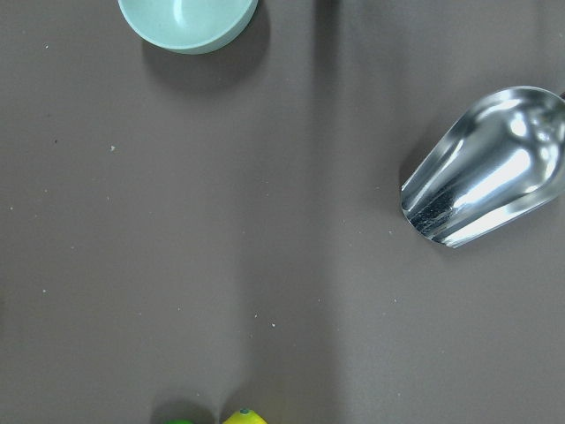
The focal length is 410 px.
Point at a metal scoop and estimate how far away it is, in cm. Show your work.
Location: (495, 168)
Edges: (463, 114), (515, 218)
Span in the image = sqrt((515 - 463)^2 + (218 - 114)^2) = 116 px
Actual span ≈ 9.7 cm
Distance from the camera = focal length * actual span / span in the image = 410 * 9.7 / 116 = 34.3 cm
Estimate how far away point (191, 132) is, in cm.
41.4
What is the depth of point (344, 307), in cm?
38.6
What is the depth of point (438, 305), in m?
0.371
